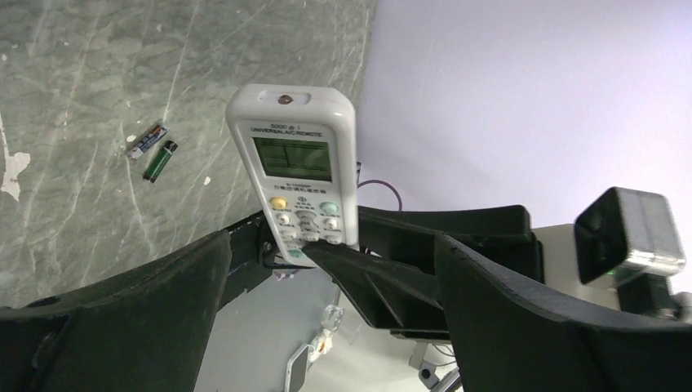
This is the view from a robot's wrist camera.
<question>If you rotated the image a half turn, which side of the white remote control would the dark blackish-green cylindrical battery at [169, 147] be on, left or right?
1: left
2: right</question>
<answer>2: right</answer>
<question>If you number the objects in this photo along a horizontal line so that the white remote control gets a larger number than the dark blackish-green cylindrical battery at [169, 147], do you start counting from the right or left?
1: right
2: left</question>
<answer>2: left</answer>
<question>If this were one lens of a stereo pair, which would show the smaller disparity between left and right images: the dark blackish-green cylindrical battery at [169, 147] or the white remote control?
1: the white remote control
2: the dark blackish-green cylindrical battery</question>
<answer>2: the dark blackish-green cylindrical battery</answer>
